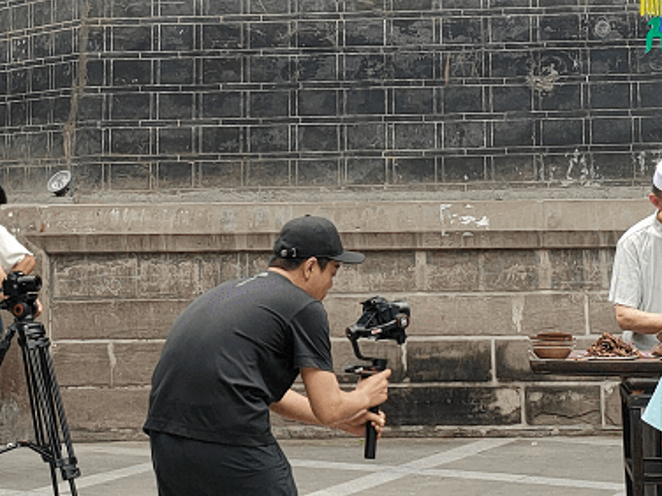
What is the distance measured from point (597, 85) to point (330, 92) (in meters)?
2.07

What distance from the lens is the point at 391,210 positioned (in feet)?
28.7

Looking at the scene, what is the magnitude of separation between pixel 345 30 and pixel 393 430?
3.11 m

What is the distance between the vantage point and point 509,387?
878 centimetres

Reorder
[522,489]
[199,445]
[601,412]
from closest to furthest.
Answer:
[199,445] < [522,489] < [601,412]

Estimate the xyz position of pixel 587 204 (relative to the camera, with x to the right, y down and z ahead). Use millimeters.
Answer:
(1895, -320, 8570)

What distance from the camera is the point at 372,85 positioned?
9.15 m

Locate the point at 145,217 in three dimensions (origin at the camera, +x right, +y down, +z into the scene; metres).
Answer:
(-1.37, -0.23, 9.00)

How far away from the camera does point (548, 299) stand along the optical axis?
28.5 ft

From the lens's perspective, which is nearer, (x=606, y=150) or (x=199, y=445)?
(x=199, y=445)

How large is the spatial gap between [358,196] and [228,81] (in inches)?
53.5

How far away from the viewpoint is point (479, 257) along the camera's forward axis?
346 inches

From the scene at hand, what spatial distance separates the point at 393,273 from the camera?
8.87 m

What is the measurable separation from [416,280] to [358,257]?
17.5 ft

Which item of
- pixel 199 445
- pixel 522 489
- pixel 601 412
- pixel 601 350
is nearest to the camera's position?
pixel 199 445

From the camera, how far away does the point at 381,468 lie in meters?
7.86

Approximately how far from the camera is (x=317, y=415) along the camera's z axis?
3.54 metres

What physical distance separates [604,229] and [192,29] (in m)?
3.55

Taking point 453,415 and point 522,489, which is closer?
point 522,489

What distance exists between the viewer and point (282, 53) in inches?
364

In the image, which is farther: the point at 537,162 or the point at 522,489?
the point at 537,162

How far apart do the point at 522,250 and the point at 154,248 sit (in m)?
2.76

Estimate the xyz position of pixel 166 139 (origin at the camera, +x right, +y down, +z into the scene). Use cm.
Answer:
(-126, -84, 933)
